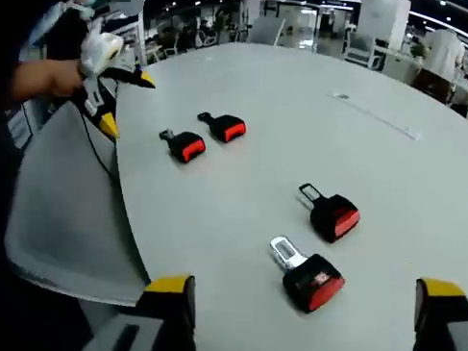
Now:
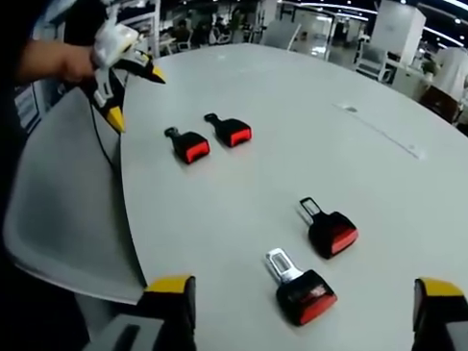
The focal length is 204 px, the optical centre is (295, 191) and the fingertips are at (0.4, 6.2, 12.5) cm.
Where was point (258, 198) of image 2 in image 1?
[257, 188]
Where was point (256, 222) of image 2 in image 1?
[256, 212]
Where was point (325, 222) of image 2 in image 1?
[326, 206]
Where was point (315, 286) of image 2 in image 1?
[320, 271]
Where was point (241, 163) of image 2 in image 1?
[237, 158]
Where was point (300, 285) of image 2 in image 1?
[306, 270]
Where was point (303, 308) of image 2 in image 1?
[311, 293]
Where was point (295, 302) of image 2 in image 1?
[303, 288]
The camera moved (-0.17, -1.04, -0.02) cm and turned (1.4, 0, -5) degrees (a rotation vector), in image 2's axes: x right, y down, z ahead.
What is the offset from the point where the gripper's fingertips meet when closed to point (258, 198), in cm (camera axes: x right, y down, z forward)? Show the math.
Same point in image 1: (257, 188)
Lens distortion: small
Corrected for the turn = (257, 188) rotated by (-1.4, 0, 5) degrees = (257, 190)
Shift in y = 190 - 198 = -8 px, too small to triangulate
Depth ≈ 28.2 cm
Right of the camera = (x - centre x) × depth / focal length = (258 - 295) × 28.2 / 204 = -5.1 cm
Down from the camera = (y - centre y) × depth / focal length = (198 - 191) × 28.2 / 204 = 1.0 cm
From the fingertips = (right, down, depth) - fingertips = (-5.1, 1.0, 28.2) - (0.4, 6.2, 12.5) = (-5.5, -5.2, 15.7) cm
Would closing now pinch that exact spot? no
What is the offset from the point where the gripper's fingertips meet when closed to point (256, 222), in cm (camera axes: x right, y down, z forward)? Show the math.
Same point in image 1: (256, 212)
Lens distortion: small
Corrected for the turn = (256, 212) rotated by (-1.4, 0, 5) degrees = (254, 214)
Shift in y = 214 - 222 = -8 px, too small to triangulate
Depth ≈ 25.5 cm
Right of the camera ≈ -5.1 cm
Down from the camera ≈ 4.0 cm
From the fingertips = (right, down, depth) - fingertips = (-5.1, 4.0, 25.5) - (0.4, 6.2, 12.5) = (-5.5, -2.2, 13.0) cm
Would closing now pinch that exact spot? no
